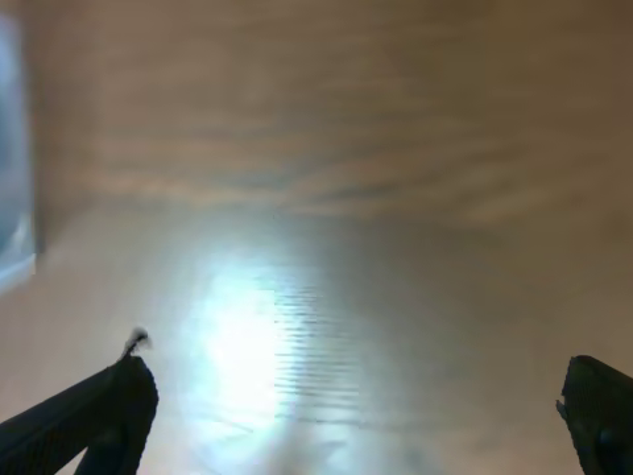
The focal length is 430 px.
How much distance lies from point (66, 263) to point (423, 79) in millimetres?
278

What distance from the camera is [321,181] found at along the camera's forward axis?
0.921 feet

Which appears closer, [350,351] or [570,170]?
[570,170]

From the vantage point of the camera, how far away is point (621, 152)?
0.817 feet

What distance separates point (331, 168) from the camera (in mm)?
278

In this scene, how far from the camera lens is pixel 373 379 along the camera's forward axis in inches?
12.30

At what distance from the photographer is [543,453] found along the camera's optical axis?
0.31m

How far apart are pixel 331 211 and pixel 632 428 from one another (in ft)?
0.75

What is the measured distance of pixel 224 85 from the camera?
27.4 cm

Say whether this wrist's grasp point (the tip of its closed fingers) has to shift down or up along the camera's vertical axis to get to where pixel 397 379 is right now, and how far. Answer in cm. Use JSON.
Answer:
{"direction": "down", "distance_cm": 6.9}

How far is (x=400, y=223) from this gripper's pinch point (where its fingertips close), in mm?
197

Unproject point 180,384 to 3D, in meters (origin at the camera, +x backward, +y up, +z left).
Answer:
(-0.336, -0.112, 0.103)

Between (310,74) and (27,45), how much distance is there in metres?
0.18

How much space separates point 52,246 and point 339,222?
8.12 inches

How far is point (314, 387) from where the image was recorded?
321 mm

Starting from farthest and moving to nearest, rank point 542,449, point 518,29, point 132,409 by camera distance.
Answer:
point 542,449 → point 518,29 → point 132,409

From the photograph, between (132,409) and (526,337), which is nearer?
(132,409)

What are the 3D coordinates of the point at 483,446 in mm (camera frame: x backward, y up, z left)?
(-315, -159, -127)

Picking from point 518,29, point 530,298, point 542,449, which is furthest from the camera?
point 542,449

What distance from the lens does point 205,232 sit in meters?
0.30

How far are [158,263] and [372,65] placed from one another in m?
0.20

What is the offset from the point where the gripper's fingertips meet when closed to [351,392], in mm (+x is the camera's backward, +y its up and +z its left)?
(-223, -81, -18)

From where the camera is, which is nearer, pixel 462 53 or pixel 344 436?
pixel 462 53

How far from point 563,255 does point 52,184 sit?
0.35 m

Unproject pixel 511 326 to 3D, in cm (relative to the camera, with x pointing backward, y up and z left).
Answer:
(-28.8, -6.2, -13.6)

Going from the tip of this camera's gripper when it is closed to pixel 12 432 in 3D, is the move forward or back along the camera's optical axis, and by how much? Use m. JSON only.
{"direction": "back", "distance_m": 0.028}

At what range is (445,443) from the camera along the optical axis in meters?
0.32
